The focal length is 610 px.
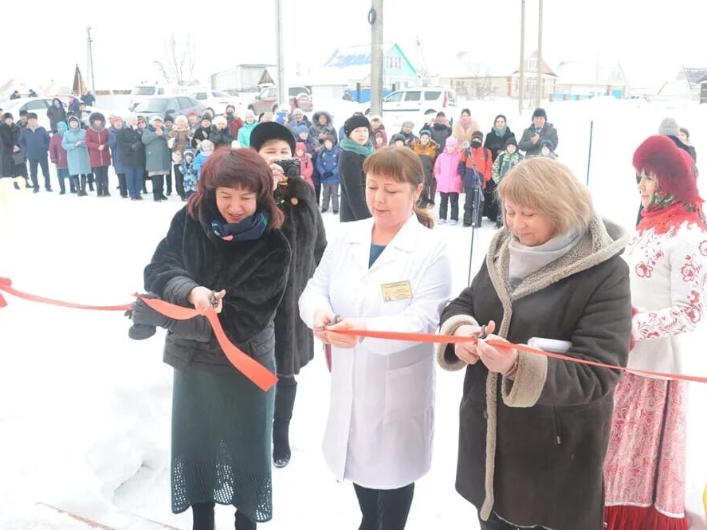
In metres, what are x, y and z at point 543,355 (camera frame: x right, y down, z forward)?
(0.58, 0.27, 1.87)

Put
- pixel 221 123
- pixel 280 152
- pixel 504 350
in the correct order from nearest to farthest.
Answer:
pixel 504 350 → pixel 280 152 → pixel 221 123

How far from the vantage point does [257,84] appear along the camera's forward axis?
6400 cm

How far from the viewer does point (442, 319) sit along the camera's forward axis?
2283 millimetres

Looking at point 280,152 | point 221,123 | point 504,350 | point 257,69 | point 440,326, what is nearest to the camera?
point 504,350

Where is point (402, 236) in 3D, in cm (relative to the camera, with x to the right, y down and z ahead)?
(20, -12, 249)

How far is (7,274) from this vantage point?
721 cm

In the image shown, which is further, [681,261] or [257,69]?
[257,69]

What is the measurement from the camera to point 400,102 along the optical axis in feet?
89.1

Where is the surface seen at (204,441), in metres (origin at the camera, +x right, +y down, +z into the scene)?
(-0.65, 0.76, 2.66)

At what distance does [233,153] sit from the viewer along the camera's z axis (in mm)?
2534

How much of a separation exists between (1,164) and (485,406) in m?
17.5

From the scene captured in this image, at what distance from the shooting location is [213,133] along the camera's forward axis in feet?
43.7

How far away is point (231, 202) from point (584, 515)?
1743mm

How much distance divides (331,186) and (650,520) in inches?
396

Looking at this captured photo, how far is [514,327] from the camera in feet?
6.80

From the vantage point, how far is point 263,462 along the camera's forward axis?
2.69 meters

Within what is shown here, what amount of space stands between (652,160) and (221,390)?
208 cm

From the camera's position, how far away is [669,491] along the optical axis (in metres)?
2.73

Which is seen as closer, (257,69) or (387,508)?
(387,508)

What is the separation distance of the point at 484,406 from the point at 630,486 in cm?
109

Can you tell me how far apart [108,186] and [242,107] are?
15.6m

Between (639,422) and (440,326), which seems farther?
(639,422)
